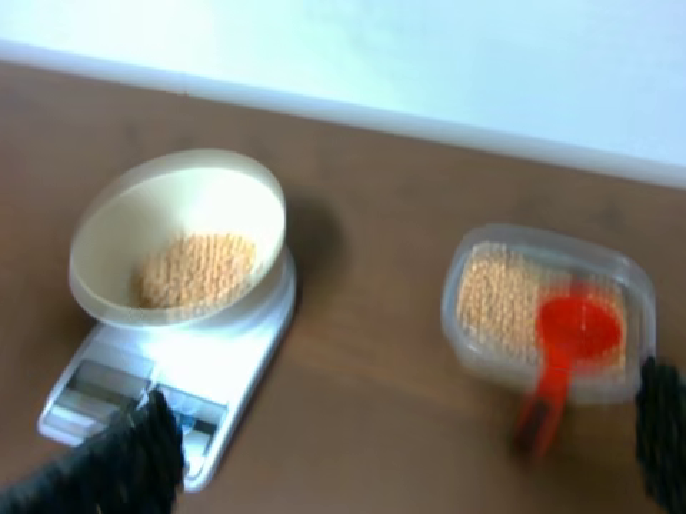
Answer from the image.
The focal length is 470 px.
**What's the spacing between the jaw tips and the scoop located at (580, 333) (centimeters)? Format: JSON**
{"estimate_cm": 30.2}

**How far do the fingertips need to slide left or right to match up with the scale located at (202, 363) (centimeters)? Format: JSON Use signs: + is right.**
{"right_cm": -15.7}

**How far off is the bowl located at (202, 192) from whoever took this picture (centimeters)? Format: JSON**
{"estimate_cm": 43.0}

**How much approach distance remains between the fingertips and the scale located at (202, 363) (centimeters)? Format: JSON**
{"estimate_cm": 23.8}

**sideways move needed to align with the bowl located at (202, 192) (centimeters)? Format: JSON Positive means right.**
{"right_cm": -17.7}

